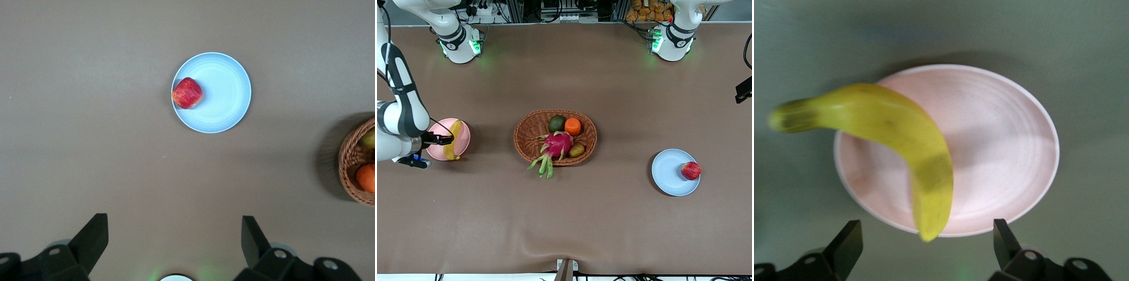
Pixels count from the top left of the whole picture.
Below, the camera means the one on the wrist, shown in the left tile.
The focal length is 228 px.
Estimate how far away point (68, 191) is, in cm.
67.7
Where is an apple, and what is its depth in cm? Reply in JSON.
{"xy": [187, 94], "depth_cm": 52.7}
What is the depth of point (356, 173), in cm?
58.1
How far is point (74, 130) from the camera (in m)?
0.64
